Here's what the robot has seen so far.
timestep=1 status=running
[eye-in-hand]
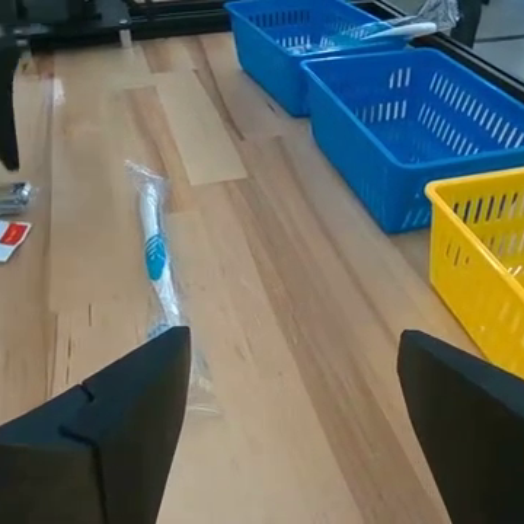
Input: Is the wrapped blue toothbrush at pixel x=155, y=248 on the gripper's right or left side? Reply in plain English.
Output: Looks like left.
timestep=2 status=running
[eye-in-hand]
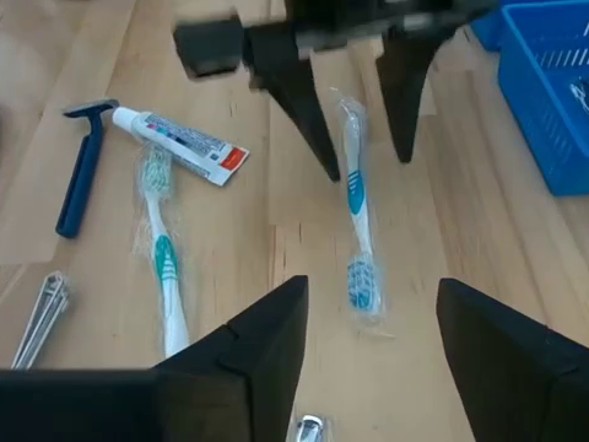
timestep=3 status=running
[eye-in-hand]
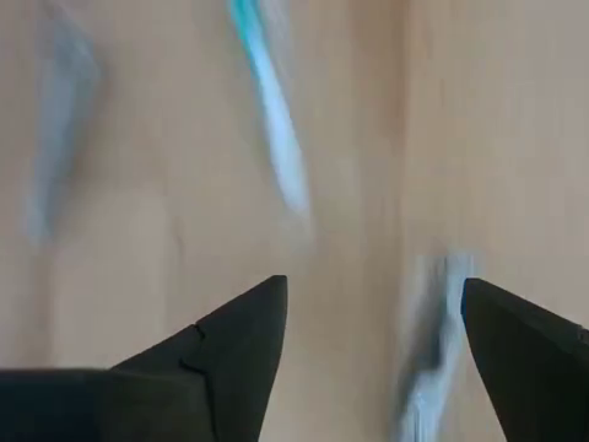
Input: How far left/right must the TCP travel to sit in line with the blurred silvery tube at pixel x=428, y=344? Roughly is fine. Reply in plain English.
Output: 2 cm to the right or so.
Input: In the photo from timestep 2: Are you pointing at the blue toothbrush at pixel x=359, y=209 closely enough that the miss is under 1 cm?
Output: No
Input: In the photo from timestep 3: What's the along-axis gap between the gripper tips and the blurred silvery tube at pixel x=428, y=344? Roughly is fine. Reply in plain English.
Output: The blurred silvery tube at pixel x=428, y=344: 3 cm.
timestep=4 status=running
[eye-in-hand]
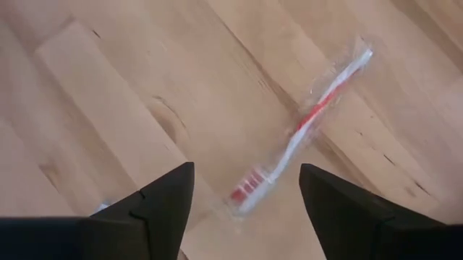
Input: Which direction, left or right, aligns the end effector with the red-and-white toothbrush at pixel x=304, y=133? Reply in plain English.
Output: From what I can see, right.
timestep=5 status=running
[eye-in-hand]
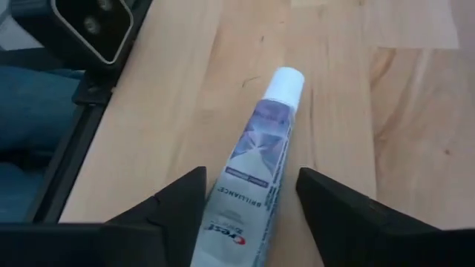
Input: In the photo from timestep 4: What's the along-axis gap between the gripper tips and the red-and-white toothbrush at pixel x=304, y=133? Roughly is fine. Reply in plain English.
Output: Around 8 cm forward.
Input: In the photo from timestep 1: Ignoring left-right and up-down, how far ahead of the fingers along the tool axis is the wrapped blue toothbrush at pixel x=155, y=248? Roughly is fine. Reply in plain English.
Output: About 15 cm.
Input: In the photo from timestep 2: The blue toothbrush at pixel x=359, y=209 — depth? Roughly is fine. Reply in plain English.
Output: About 26 cm.
